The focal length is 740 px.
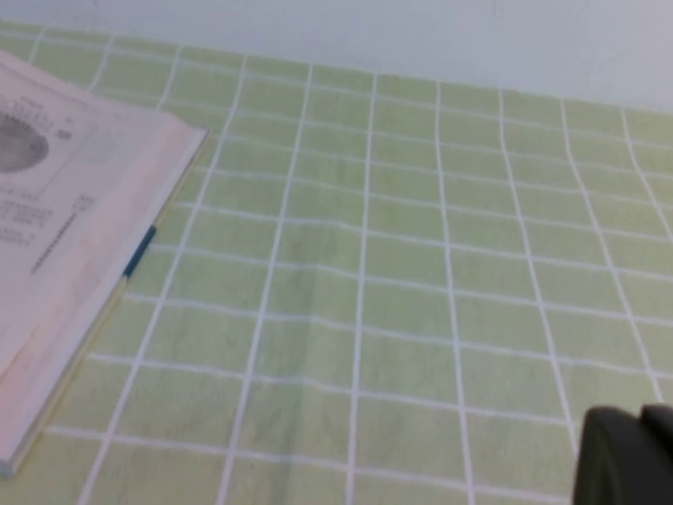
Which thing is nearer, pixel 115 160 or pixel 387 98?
pixel 115 160

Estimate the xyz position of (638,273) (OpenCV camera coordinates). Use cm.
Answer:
(17.4, 1.2, 42.9)

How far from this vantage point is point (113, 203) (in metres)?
0.40

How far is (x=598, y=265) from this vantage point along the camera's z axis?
1.408ft

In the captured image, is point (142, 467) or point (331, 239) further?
point (331, 239)

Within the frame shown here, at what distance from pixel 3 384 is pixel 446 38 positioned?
40.5cm

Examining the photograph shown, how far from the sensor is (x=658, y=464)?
95 millimetres

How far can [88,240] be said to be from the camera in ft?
1.22

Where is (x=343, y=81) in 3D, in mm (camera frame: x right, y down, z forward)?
(5, -128, 556)

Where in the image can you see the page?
(24, 161)

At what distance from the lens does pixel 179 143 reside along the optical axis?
0.46 metres

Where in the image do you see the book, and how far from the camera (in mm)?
(37,271), 345 mm

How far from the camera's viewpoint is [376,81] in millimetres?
563

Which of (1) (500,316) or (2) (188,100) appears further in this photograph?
(2) (188,100)

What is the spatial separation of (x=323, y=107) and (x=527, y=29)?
0.17 metres

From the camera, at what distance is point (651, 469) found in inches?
3.67

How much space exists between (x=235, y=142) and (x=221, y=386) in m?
0.21

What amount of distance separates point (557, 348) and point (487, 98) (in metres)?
0.26

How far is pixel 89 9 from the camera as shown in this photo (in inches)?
21.56
